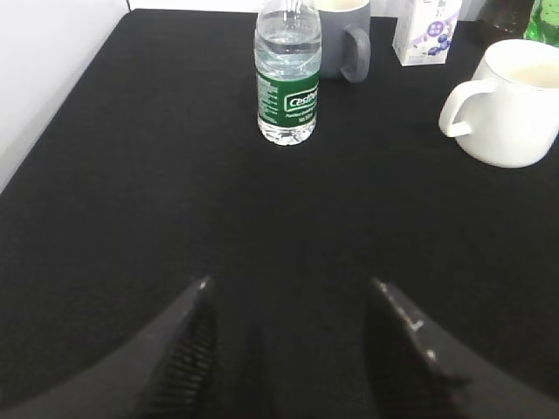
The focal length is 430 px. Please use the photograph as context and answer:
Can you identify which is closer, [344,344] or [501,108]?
[344,344]

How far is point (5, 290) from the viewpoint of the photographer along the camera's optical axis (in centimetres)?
31.1

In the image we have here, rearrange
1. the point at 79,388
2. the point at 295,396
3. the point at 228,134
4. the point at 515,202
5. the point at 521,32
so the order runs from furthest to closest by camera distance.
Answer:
the point at 521,32 > the point at 228,134 > the point at 515,202 > the point at 295,396 > the point at 79,388

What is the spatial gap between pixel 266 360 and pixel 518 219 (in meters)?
0.238

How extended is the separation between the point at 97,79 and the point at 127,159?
0.495 ft

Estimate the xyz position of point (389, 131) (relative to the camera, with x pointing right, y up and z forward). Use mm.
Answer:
(113, 65, 439)

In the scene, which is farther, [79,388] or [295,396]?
[295,396]

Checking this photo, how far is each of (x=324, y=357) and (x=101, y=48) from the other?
47.2cm

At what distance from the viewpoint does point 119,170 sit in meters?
0.396

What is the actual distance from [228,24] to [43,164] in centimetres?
32.0

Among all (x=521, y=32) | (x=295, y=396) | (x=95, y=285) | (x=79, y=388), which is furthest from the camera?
(x=521, y=32)

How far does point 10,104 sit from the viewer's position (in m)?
0.437

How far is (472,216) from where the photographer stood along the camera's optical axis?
361 millimetres

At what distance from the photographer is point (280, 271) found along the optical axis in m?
0.323

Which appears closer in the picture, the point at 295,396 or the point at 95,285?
the point at 295,396

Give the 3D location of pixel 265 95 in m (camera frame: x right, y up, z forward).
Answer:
(-0.012, 0.089, 0.384)

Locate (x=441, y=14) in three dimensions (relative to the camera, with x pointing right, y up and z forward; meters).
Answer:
(0.182, 0.204, 0.489)

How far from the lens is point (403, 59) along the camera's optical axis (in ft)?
1.727

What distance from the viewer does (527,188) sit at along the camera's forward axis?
384mm

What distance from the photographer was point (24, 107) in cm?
45.6

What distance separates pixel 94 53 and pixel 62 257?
0.337 meters

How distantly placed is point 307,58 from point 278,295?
0.641 ft

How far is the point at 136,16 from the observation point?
0.610 metres
